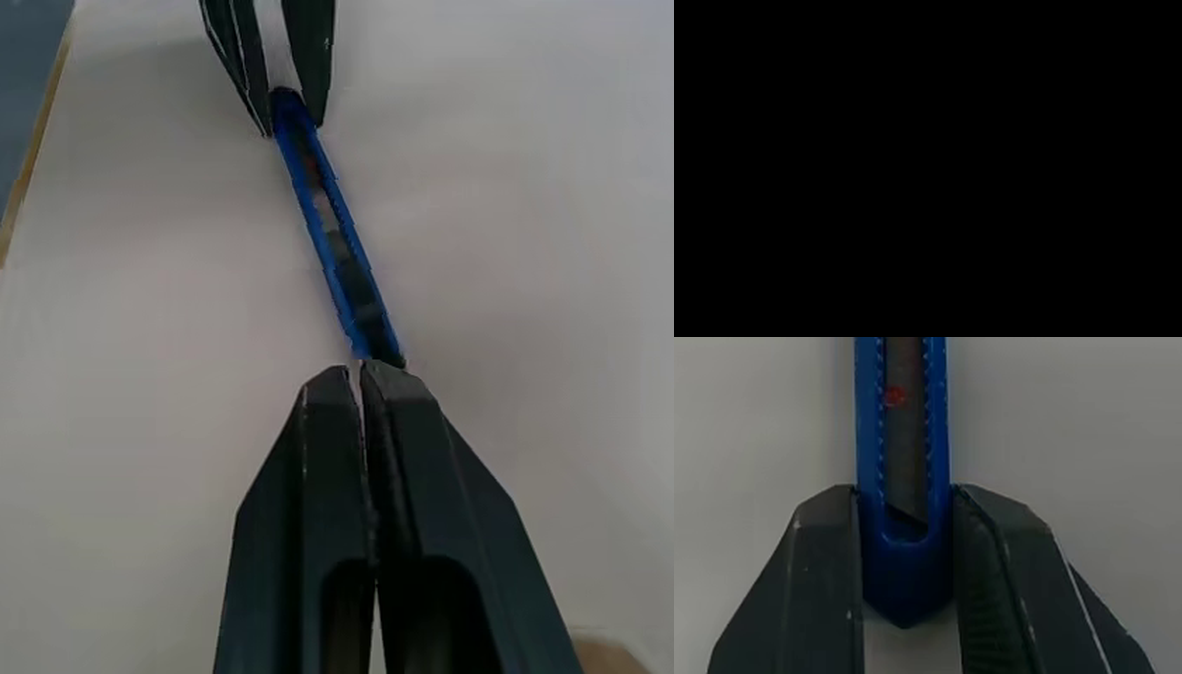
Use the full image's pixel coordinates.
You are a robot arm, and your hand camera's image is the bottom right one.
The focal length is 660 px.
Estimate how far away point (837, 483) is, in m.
0.10
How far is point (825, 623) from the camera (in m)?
0.07
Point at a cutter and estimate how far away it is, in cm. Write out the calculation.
Position in the image: (901, 364)
Opposite edges: (855, 346), (945, 343)
Apparent span = sqrt((945 - 855)^2 + (346 - 343)^2) = 90 px
True span: about 1.4 cm
Distance from the camera = focal length * true span / apparent span = 660 * 1.4 / 90 = 10.3 cm
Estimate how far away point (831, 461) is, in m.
0.10
